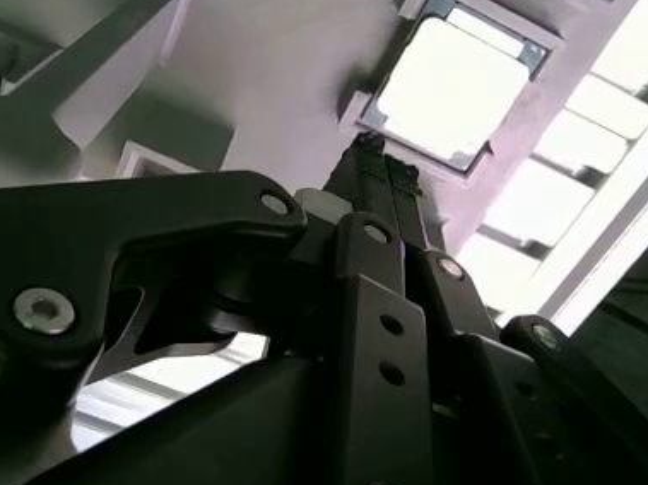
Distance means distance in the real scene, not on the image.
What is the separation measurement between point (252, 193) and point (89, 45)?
0.273 ft

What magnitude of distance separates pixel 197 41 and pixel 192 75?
0.014 meters

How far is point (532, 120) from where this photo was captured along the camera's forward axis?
0.260 meters

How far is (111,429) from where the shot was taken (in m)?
0.372

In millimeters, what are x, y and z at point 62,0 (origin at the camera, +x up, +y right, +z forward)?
(88, -95, 242)

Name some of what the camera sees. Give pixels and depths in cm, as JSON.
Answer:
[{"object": "cpu", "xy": [453, 93], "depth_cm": 23.9}]

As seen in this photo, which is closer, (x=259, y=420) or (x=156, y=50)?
(x=259, y=420)

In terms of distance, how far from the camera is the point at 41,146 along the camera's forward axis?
126 mm

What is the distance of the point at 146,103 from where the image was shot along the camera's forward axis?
26.1 cm

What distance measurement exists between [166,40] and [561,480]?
0.211 meters

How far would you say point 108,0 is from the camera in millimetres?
241

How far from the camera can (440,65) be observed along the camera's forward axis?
23.4 cm

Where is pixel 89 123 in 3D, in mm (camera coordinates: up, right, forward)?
(31, -60, 173)

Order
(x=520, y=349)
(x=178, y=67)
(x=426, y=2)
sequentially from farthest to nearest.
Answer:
(x=178, y=67) → (x=426, y=2) → (x=520, y=349)

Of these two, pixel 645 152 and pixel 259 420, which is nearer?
pixel 259 420

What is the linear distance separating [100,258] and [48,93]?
0.074 metres

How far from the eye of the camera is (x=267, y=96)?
25.8cm

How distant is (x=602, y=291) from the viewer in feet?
1.016
